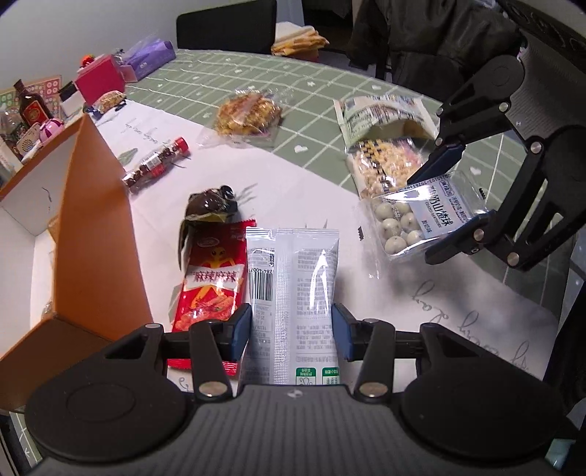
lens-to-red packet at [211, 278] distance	22 cm.
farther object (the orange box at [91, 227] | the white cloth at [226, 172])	The white cloth.
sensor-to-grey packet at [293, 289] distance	16 cm.
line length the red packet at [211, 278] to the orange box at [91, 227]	11 cm.
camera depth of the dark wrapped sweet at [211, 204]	24 cm.
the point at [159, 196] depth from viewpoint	30 cm.
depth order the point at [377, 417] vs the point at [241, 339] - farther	The point at [241, 339].
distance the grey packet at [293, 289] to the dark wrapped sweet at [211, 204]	13 cm.
